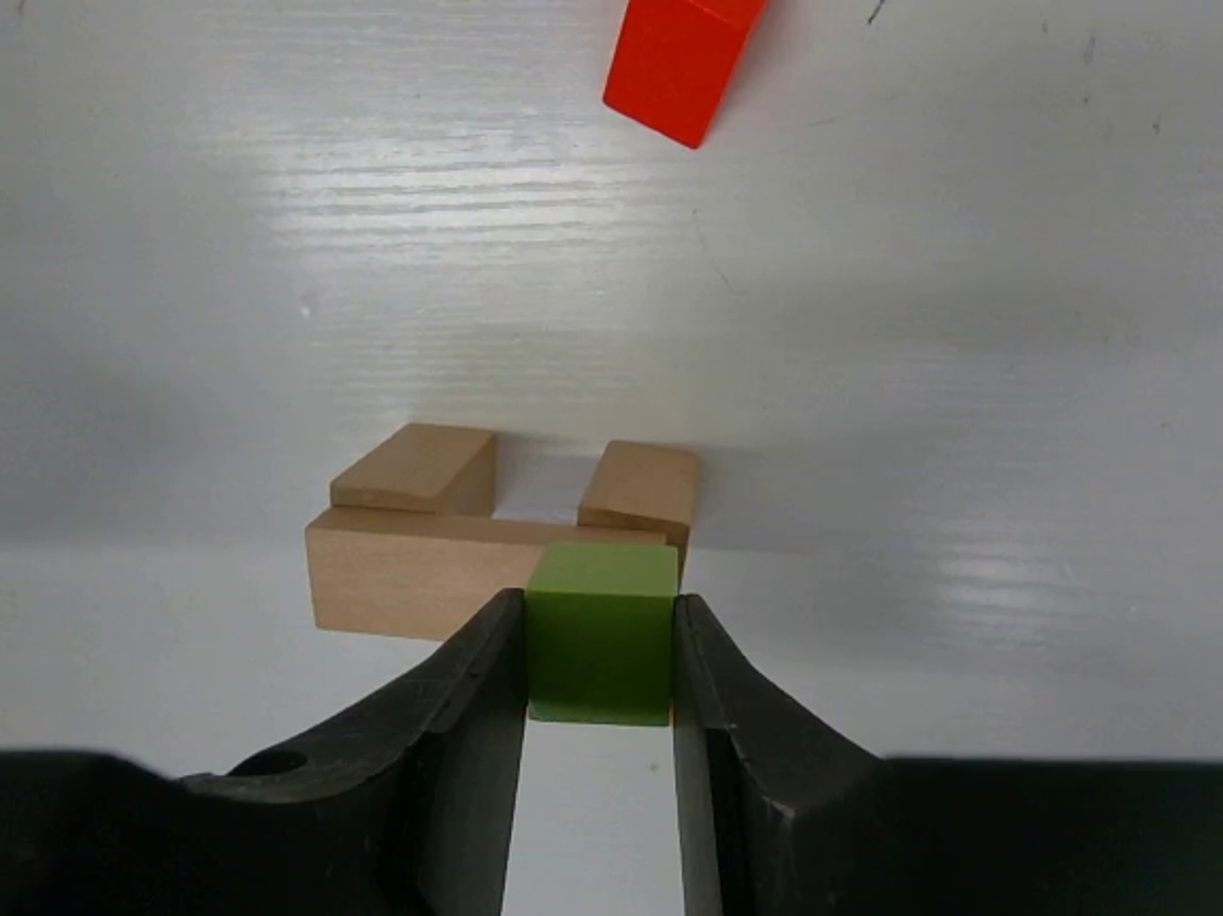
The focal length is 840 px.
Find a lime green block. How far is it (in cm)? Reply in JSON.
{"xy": [601, 597], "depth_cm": 13.7}
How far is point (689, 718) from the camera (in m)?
0.089
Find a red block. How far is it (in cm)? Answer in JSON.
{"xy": [678, 52], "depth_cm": 17.5}
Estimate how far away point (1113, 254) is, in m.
0.194
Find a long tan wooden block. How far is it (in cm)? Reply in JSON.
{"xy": [393, 574], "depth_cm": 17.3}
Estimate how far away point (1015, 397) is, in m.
0.208
